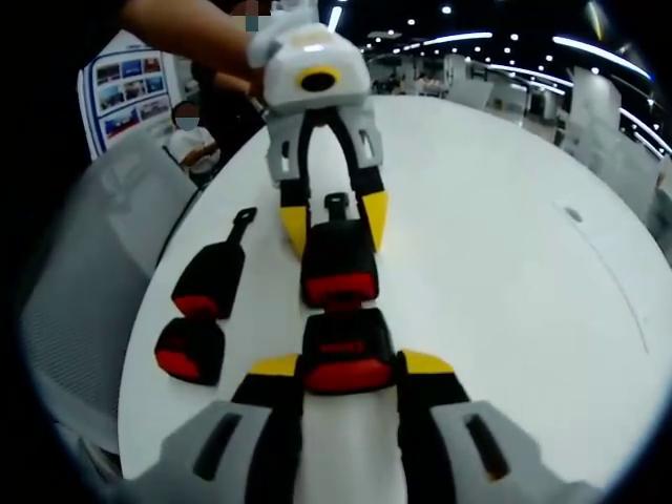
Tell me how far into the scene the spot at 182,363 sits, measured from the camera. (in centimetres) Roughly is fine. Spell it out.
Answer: Ten centimetres.
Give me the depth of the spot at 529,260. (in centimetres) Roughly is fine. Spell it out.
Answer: Sixteen centimetres.
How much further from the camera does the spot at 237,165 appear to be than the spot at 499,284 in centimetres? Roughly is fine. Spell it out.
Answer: Twenty-seven centimetres.
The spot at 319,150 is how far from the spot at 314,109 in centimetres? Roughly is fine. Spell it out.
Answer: Twenty-six centimetres.
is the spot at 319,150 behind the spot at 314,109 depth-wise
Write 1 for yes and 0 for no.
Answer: 1
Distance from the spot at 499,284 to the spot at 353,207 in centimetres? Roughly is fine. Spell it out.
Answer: Sixteen centimetres.
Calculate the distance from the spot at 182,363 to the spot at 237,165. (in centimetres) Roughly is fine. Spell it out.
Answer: Forty-four centimetres.
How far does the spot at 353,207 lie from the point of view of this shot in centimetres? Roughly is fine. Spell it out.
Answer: Twenty-four centimetres.
